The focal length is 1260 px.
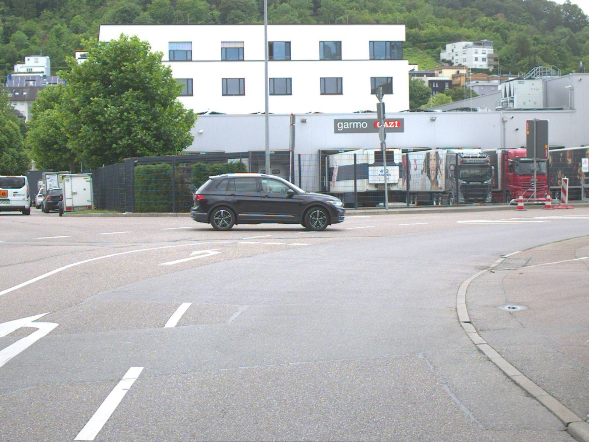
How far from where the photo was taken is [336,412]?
28.4 feet

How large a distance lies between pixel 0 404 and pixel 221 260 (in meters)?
16.1

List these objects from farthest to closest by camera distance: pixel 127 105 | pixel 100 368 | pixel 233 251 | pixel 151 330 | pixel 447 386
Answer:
1. pixel 127 105
2. pixel 233 251
3. pixel 151 330
4. pixel 100 368
5. pixel 447 386

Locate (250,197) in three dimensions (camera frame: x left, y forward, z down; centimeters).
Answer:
(125, 3588, -65)

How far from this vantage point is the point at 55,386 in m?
9.64

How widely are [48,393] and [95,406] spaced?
73 centimetres

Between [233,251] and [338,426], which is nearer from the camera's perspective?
[338,426]

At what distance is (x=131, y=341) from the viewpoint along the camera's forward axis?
12.2 meters

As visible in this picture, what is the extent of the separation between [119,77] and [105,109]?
193 centimetres

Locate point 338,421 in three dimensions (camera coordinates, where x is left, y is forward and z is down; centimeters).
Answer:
(-29, 827, 130)

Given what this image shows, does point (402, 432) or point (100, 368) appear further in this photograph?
point (100, 368)

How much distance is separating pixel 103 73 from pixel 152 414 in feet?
181

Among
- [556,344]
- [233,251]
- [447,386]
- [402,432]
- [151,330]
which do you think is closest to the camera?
[402,432]

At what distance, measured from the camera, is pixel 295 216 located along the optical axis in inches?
1417

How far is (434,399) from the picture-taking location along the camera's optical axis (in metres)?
9.26

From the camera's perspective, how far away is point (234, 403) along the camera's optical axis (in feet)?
29.3

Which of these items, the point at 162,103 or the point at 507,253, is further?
the point at 162,103

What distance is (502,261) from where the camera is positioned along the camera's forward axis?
25864 millimetres

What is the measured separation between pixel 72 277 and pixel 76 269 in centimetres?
161

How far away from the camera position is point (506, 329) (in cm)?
1338

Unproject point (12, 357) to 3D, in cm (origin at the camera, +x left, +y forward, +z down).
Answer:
(249, 1109, 120)

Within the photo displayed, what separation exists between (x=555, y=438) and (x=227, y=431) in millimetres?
2053

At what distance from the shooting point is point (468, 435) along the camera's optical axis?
315 inches
